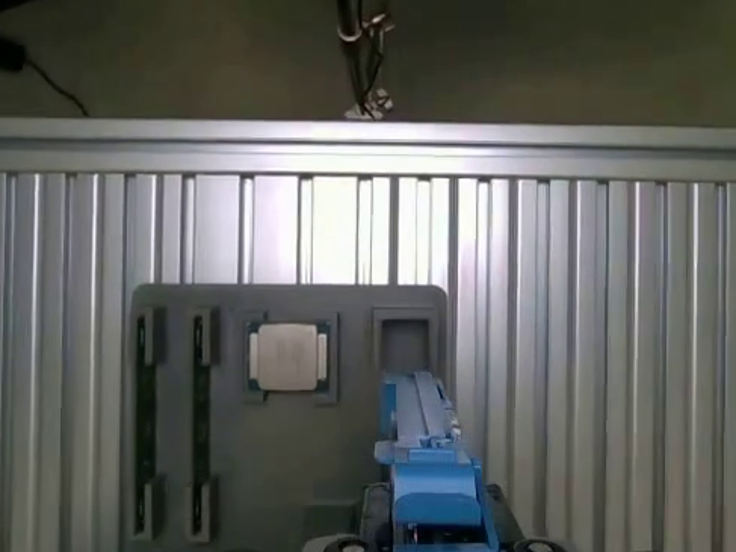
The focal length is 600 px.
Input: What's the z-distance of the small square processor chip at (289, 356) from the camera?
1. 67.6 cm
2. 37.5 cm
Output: 2
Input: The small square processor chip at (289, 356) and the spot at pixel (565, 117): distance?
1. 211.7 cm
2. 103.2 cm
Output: 2
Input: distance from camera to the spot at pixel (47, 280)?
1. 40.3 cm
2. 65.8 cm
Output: 1
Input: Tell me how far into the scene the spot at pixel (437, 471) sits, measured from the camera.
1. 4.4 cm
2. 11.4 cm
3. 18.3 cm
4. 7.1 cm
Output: 2
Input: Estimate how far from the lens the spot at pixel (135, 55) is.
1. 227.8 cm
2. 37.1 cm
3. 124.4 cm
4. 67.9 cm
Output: 3
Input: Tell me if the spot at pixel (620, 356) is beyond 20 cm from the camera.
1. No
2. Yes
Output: 2
